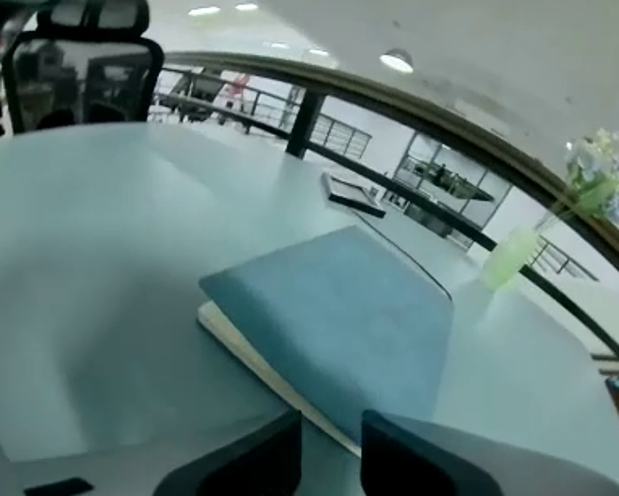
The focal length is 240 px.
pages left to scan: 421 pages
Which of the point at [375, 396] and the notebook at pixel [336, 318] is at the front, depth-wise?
Looking at the point at [375, 396] and the notebook at pixel [336, 318], what sits nearer the lens is the point at [375, 396].

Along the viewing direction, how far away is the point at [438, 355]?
The z-distance from the camera to the point at [438, 355] is 0.164 m.

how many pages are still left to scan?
there are 421 pages left to scan.

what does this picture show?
it's a wide-angle view from a gripper reaching toward a blue notebook on a pale table in a bright indoor space.

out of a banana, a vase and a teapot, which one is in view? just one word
vase

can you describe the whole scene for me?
a blue-covered notebook lies on a pale table, with the dark fingers of a gripper in front of it. a small dark-framed object and a light green vase of flowers sit further back on the table. behind them there's a black mesh office chair, dark railings and a bright indoor space with ceiling lights.

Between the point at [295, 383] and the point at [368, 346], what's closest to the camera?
Between the point at [295, 383] and the point at [368, 346], the one more in the foreground is the point at [295, 383].

